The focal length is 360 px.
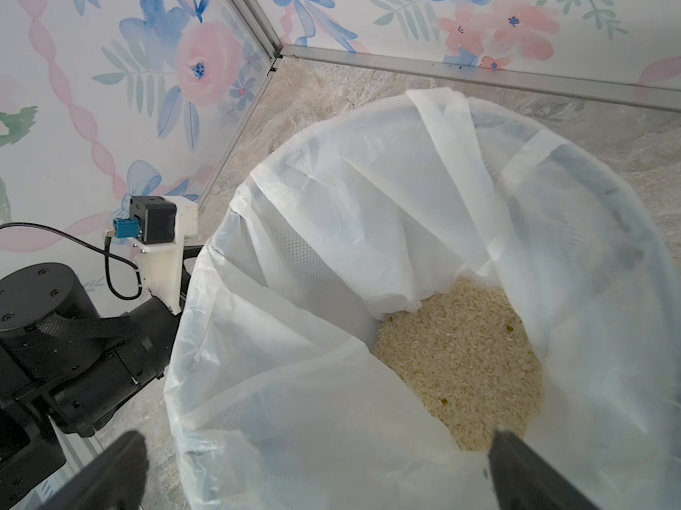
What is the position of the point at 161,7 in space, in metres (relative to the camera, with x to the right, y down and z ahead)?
(-0.284, -0.365, 0.544)

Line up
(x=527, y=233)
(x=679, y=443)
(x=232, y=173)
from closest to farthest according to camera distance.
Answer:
(x=679, y=443)
(x=527, y=233)
(x=232, y=173)

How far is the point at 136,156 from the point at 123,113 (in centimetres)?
6.6

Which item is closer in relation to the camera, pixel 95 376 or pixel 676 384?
pixel 676 384

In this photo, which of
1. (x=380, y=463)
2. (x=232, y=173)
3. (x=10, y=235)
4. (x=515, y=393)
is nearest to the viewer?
(x=380, y=463)

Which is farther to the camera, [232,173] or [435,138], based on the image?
[232,173]

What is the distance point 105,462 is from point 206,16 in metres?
0.710

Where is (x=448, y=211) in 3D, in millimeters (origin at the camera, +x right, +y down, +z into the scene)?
(66, -25, 224)

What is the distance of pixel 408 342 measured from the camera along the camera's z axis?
40.9cm

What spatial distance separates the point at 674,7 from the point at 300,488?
0.509 m

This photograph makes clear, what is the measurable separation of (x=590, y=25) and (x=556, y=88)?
71 millimetres

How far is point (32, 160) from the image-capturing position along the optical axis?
18.55 inches

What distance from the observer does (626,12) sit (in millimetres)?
373

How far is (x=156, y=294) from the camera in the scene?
0.305 m

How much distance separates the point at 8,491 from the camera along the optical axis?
228mm

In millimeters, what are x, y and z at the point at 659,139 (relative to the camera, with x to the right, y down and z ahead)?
(338, -115, 395)

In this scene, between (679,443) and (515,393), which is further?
(515,393)

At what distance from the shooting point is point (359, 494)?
0.824 ft

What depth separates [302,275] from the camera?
0.931 ft

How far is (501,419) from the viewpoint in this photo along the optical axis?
1.145ft

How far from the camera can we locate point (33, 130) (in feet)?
1.510

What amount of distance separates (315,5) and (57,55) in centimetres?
38.1

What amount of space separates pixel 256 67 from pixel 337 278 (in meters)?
0.593
